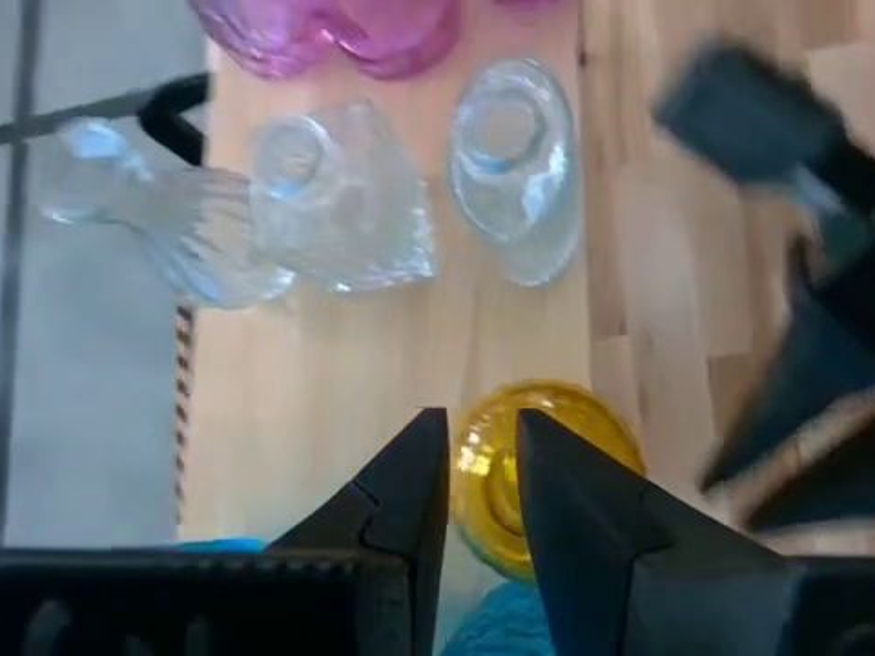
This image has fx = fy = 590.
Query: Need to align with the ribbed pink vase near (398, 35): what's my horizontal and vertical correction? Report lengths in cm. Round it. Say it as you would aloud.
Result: Three centimetres left, then nine centimetres up
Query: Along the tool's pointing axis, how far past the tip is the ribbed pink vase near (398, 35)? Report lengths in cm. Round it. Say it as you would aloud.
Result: Twenty centimetres
